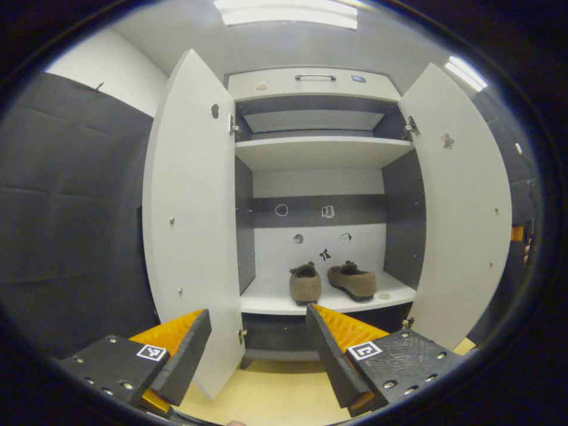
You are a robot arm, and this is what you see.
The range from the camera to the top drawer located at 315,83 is 16.7 inches.
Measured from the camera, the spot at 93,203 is 21.9 inches away.
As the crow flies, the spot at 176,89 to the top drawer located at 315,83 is 16.4 inches.
